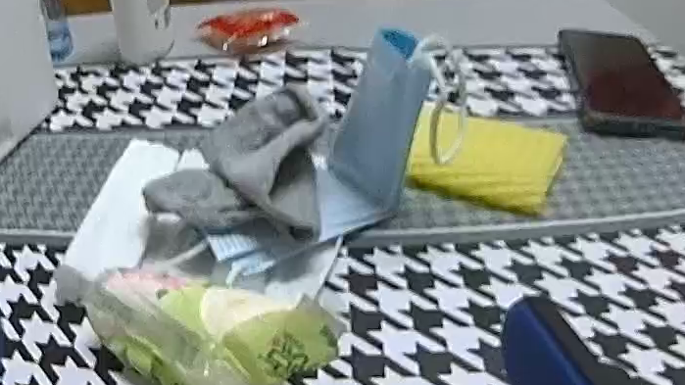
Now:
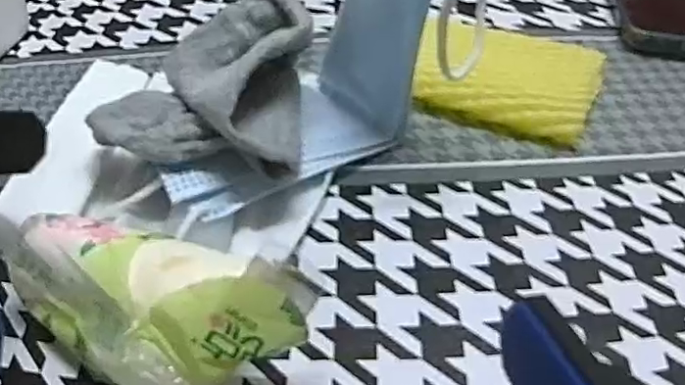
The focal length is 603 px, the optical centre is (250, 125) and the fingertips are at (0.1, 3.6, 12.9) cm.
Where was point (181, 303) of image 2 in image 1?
[249, 330]
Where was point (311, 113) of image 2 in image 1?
[324, 189]
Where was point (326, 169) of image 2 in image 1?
[338, 235]
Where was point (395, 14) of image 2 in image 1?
[395, 112]
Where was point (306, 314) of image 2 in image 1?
[337, 340]
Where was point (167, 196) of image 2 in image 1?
[213, 254]
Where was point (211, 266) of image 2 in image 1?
[265, 304]
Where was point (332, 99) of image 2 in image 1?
[339, 178]
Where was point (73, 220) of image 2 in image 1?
[143, 273]
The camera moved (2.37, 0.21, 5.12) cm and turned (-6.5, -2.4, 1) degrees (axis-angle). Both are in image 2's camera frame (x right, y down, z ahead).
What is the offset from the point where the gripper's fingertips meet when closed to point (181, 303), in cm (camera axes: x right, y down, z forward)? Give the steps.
Match in image 1: (249, 330)
Lens distortion: small
With the camera's turn undone = (249, 330) rotated by (6.5, 2.4, -1) degrees = (277, 256)
Shift in x = 277 - 181 = 96 px
Pixels from centre = 277 - 250 = 27 px
Depth = (focal length * move right - pixels from centre * move ahead) / shift = (603 * 2.37 - 27 * 5.12) / 96 = (1429.11 - 138.24) / 96 = 1290.87 / 96 = 13.4 cm
Right of the camera: about -1.6 cm
Down from the camera: about 4.1 cm
From the fingertips = (right, down, depth) - fingertips = (-1.6, 4.1, 13.4) - (0.1, 3.6, 12.9) = (-1.7, 0.5, 0.5) cm
Is that point where the fingertips would close? yes
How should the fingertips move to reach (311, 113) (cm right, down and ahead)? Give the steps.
Match in image 1: (324, 189)
Lens distortion: small
With the camera's turn undone = (324, 189) rotated by (6.5, 2.4, -1) degrees = (350, 119)
Shift in x = 350 - 311 = 39 px
Pixels from centre = 350 - 250 = 100 px
Depth = (focal length * move right - pixels from centre * move ahead) / shift = (603 * 2.37 - 100 * 5.12) / 39 = (1429.11 - 512) / 39 = 917.11 / 39 = 23.5 cm
Right of the camera = (x - centre x) * depth / focal length = (311 - 250) * 23.5 / 603 = 2.4 cm
Down from the camera = (y - centre y) * depth / focal length = (113 - 125) * 23.5 / 603 = -0.5 cm
From the fingertips = (right, down, depth) - fingertips = (2.4, -0.5, 23.5) - (0.1, 3.6, 12.9) = (2.3, -4.1, 10.6) cm
Is that point where the fingertips would close? no
